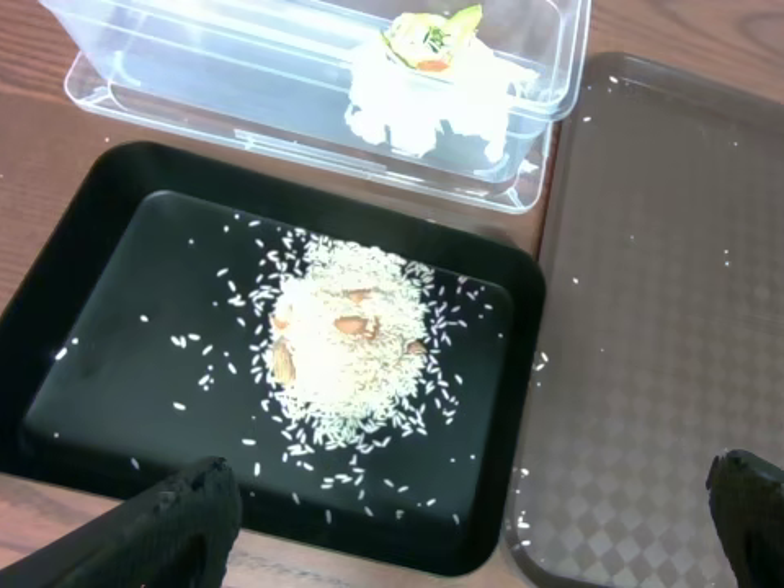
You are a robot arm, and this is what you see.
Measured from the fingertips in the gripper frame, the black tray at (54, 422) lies 0.223 meters left, 0.113 meters down and 0.151 meters forward.
